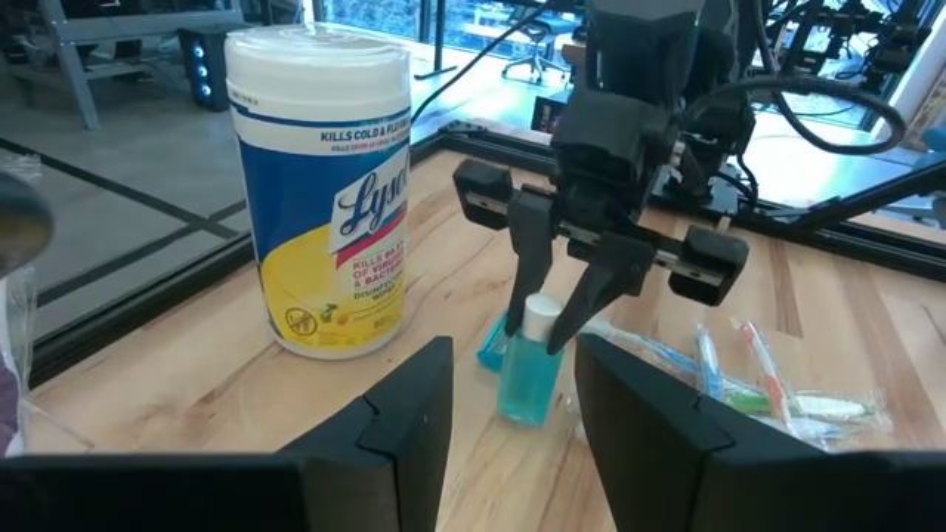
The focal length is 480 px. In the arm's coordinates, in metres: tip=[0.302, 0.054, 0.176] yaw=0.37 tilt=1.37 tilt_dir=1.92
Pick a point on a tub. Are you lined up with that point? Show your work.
Tub: at (321, 189)
Where the gripper would land if lowered vertically: below the image
Error right in the image ~ -0.096 m
Error up in the image ~ 0.178 m
Image right, in the arm's axes = (cos(yaw), sin(yaw)) = (cos(0.37), sin(0.37)) = (0.932, 0.362)
Image up, in the arm's axes = (-sin(yaw), cos(yaw)) = (-0.362, 0.932)
Move = error right * image right + error up * image up = -0.096 * (0.932, 0.362) + 0.178 * (-0.362, 0.932) = (-0.154, 0.131) m
Goal = tip + move = (0.302, 0.054) + (-0.154, 0.131) = (0.148, 0.185) m
Distance to move = sqrt((-0.154)**2 + 0.131**2) = 0.202 m
Lined up (within 0.02 m)? 0.202 >= 0.02, so no
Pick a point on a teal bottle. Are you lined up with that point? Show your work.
Teal bottle: at (528, 379)
Where the gripper would land if lowered vertically: below the image
Error right in the image ~ 0.038 m
Error up in the image ~ 0.136 m
Image right, in the arm's axes = (cos(yaw), sin(yaw)) = (cos(0.37), sin(0.37)) = (0.932, 0.362)
Image up, in the arm's axes = (-sin(yaw), cos(yaw)) = (-0.362, 0.932)
Move = error right * image right + error up * image up = 0.038 * (0.932, 0.362) + 0.136 * (-0.362, 0.932) = (-0.014, 0.141) m
Goal = tip + move = (0.302, 0.054) + (-0.014, 0.141) = (0.288, 0.195) m
Distance to move = sqrt((-0.014)**2 + 0.141**2) = 0.142 m
Lined up (within 0.02 m)? 0.142 >= 0.02, so no
